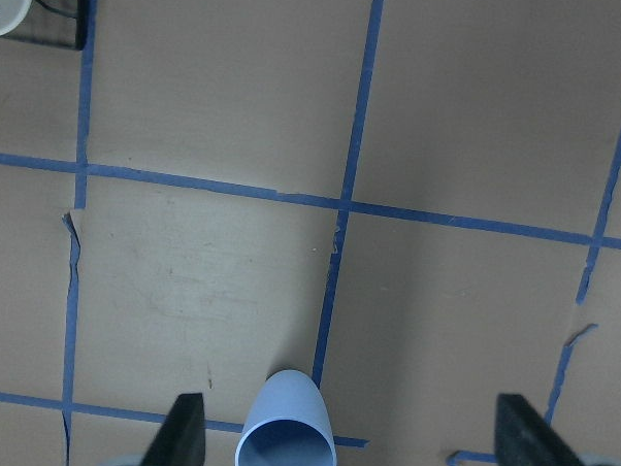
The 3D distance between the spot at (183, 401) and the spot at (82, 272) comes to 35.9cm.
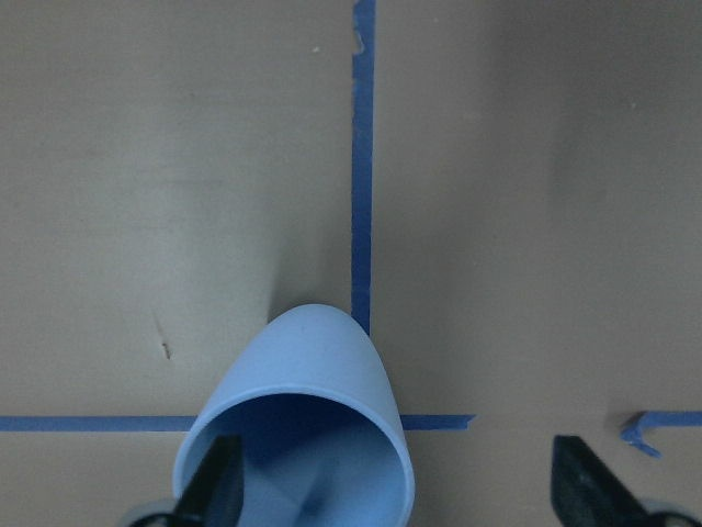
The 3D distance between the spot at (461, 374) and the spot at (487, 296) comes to 4.6cm.
